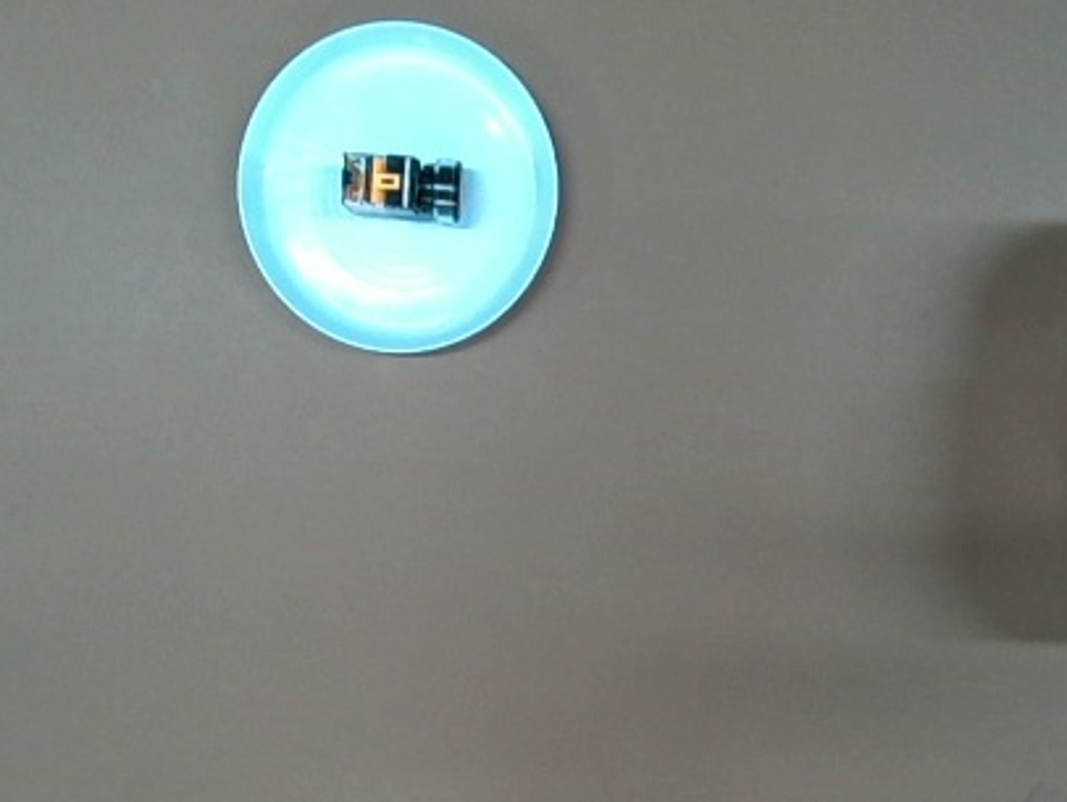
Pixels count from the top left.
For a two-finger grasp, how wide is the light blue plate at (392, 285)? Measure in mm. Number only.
185
